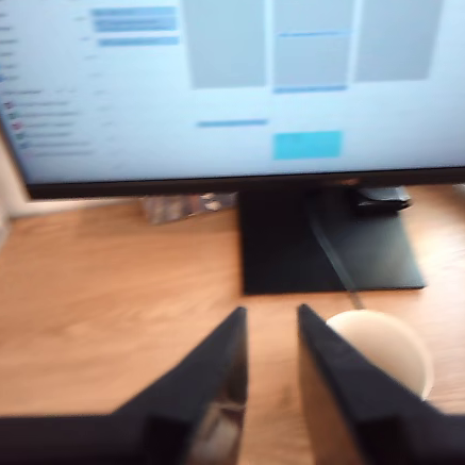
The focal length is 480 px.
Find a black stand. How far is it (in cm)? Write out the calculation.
Location: (284, 258)
Endpoints: (242, 242), (406, 237)
Size in pixels = √((406 - 242)² + (242 - 237)²) = 164 px
Real size ≈ 18.2 cm
Distance from the camera = focal length × real size / size in pixels = 480 × 18.2 / 164 = 53.3 cm
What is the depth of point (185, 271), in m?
0.514
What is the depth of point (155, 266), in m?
0.519
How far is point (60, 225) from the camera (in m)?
0.568
